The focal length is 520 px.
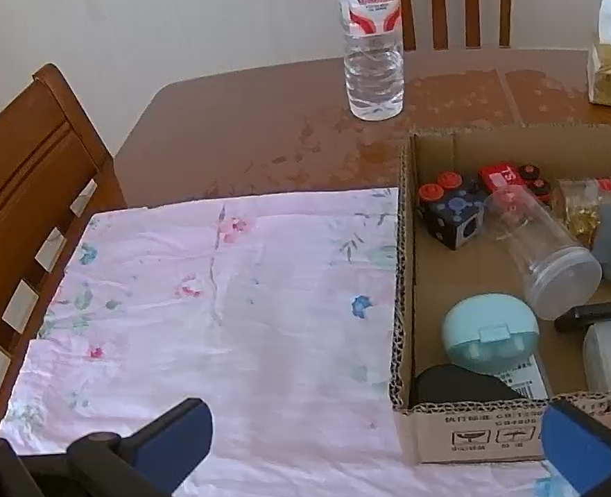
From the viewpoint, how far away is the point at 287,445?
309 millimetres

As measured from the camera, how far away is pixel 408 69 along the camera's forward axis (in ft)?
2.045

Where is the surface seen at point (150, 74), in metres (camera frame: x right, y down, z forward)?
(-0.464, -0.510, 1.419)

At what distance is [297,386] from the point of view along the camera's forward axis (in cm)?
33.9

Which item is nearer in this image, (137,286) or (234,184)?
(137,286)

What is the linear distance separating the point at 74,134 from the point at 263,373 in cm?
42.3

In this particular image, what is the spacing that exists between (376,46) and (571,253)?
0.304 metres

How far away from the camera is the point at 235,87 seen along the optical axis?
26.60 inches

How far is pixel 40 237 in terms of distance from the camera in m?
0.556

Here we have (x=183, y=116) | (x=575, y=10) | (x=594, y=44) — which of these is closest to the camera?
(x=594, y=44)

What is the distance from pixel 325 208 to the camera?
45.5 centimetres

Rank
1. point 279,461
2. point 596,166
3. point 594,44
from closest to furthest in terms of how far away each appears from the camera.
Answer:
point 279,461 → point 596,166 → point 594,44

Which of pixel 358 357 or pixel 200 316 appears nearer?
pixel 358 357

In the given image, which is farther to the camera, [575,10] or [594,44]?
[575,10]

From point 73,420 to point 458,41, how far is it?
1.196 metres

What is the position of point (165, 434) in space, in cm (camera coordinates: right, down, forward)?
(-3.5, 4.4, 11.6)

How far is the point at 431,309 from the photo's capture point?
345mm

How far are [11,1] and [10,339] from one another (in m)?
1.257

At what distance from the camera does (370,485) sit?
282 mm

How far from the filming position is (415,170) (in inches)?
15.86

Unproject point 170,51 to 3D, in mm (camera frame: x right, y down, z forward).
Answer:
(-392, -555, 1363)

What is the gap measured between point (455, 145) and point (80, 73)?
54.72 inches

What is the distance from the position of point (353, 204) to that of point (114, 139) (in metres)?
1.368
